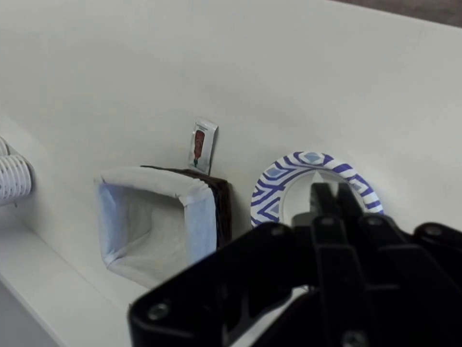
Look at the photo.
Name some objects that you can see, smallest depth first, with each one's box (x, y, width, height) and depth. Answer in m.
- blue patterned paper plate: [251, 152, 132, 75], 0.391 m
- ketchup packet: [189, 119, 29, 56], 0.469 m
- fabric lined basket: [95, 167, 136, 121], 0.532 m

